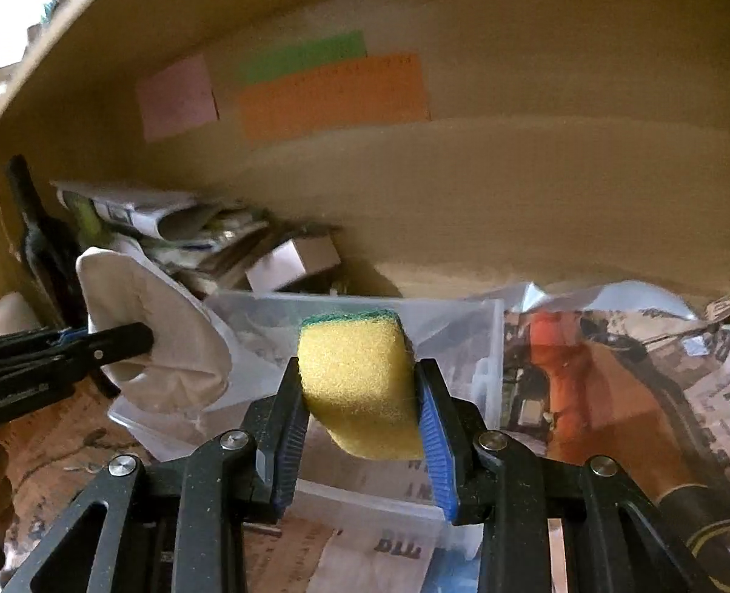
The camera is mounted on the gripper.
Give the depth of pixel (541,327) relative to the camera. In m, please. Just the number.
0.340
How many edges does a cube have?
Twelve edges
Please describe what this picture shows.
A black gripper holds a yellow and green sponge in front of a clear plastic container on a surface covered with printed paper, while another black gripper at the left holds a pale, cloth-like item.
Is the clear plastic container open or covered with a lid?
The container is open at the top, with no lid on it.
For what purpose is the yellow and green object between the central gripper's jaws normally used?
Scrubbing and cleaning surfaces or dishes
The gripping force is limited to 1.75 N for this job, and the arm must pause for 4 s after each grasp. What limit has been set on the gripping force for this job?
1.75 N
